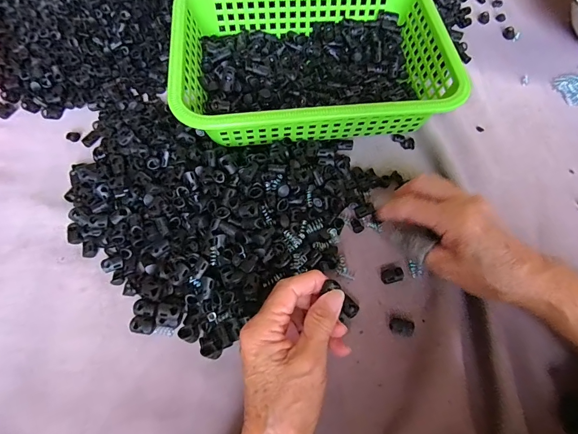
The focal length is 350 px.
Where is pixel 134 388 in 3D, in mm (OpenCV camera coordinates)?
(-125, 139, 303)

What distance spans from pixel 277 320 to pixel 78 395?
18.4cm

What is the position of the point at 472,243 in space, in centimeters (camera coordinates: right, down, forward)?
(14.1, 2.0, 26.3)

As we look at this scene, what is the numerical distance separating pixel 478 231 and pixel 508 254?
29mm

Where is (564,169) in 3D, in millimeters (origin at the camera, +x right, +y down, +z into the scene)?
(329, -57, 398)

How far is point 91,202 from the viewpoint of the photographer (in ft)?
1.214

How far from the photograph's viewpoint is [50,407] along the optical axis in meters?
0.301

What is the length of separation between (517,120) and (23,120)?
631 mm

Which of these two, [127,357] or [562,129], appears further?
[562,129]

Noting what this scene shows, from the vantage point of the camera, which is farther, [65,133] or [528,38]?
[528,38]

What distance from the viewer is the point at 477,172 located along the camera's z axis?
1.266 ft

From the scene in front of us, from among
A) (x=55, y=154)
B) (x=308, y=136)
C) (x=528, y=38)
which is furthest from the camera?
(x=528, y=38)

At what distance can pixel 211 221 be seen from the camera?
340 millimetres

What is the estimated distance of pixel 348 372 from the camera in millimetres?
302

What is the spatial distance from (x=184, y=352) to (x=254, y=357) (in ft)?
0.325

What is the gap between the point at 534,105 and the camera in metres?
0.445

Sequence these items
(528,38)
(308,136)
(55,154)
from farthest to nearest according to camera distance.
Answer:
1. (528,38)
2. (55,154)
3. (308,136)

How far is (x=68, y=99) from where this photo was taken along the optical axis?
455mm

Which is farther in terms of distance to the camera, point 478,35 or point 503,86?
point 478,35

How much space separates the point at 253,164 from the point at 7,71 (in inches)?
15.05

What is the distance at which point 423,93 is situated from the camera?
401mm

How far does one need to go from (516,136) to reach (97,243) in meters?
0.492

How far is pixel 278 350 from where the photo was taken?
244 millimetres
